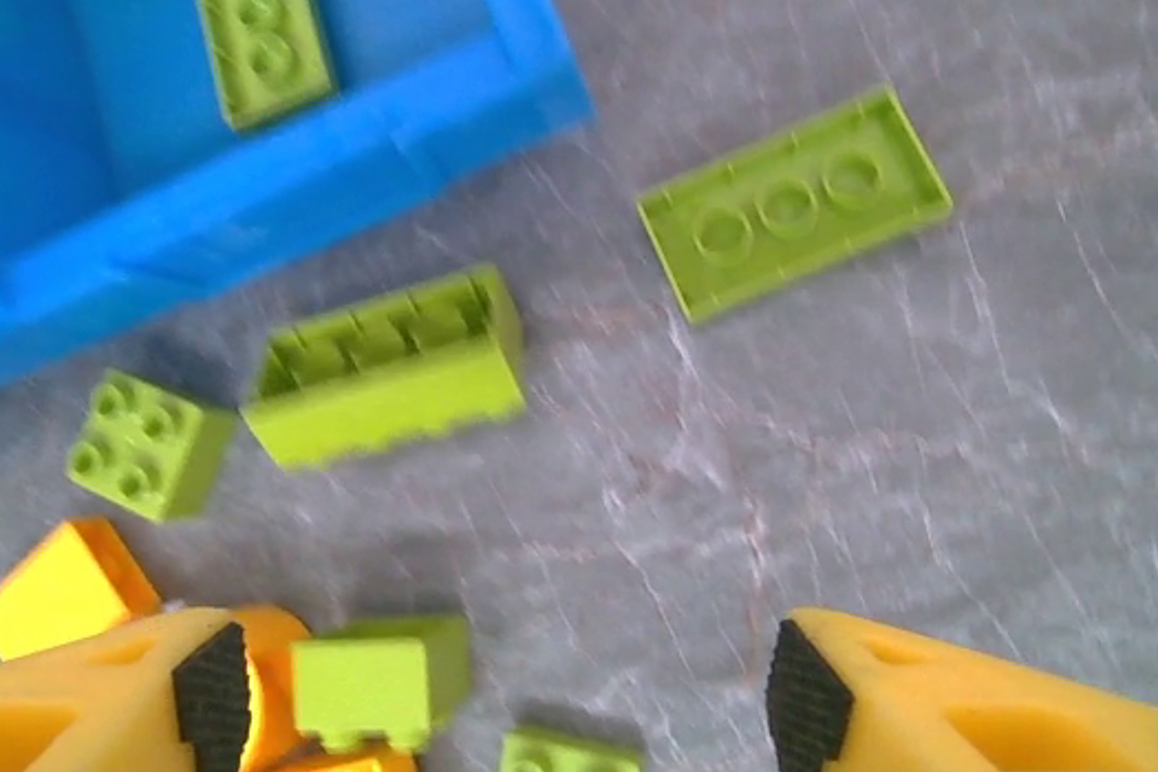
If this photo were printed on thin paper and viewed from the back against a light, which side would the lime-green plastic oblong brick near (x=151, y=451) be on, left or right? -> Right
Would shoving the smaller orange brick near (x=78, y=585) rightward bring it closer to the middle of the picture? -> Yes
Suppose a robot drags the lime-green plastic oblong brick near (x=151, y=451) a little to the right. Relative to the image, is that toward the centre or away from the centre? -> Toward the centre
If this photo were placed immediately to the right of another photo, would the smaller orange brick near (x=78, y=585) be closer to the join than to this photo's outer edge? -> Yes
